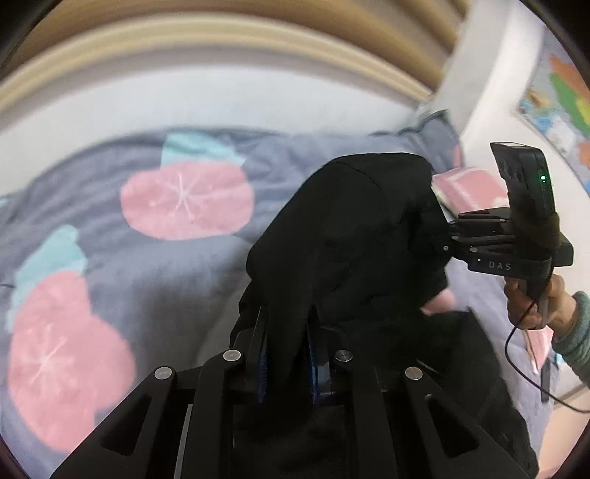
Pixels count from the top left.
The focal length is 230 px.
Measured from the camera, pixel (165, 341) is 0.22 m away.
In this image, the depth of pixel (122, 337) is roughly 0.20 m.
Pixel (263, 77) sits 0.42 m from the camera.
